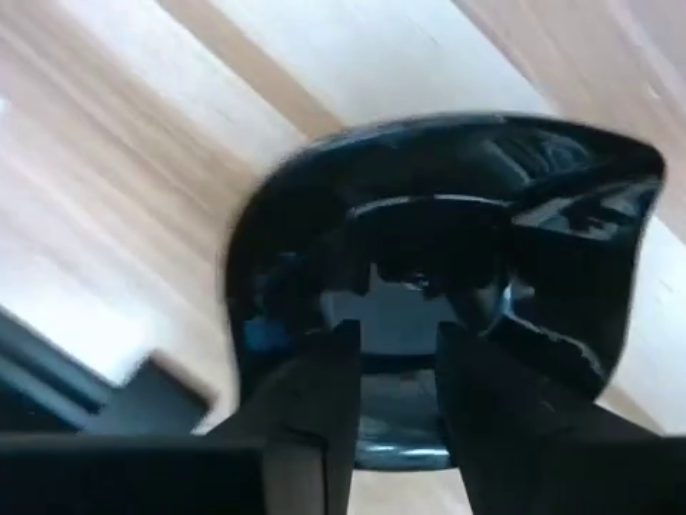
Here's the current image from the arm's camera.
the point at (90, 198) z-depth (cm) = 12.6
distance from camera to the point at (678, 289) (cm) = 11.8
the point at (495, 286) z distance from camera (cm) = 11.1
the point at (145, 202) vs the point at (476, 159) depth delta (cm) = 2.1
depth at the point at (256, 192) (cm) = 11.9
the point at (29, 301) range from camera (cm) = 14.0
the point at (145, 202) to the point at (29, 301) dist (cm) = 5.1
